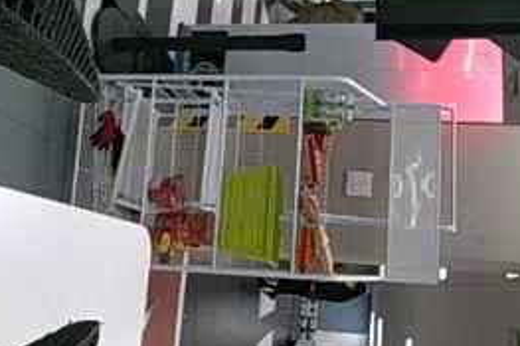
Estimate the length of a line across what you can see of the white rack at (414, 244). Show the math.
Real size ≈ 138.4 cm
Edge pixels: (78, 171), (438, 182)
Size in the image = √((438 - 78)² + (182 - 171)²) = 360 px
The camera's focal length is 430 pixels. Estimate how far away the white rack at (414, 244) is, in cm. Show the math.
Distance from the camera = focal length × real size / size in the image = 430 × 138.4 / 360 = 165.3 cm
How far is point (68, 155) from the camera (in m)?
1.631
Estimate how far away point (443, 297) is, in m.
6.249
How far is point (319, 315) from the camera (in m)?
10.768
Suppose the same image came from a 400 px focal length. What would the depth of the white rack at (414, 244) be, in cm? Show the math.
Distance from the camera = focal length × real size / size in the image = 400 × 138.4 / 360 = 153.8 cm
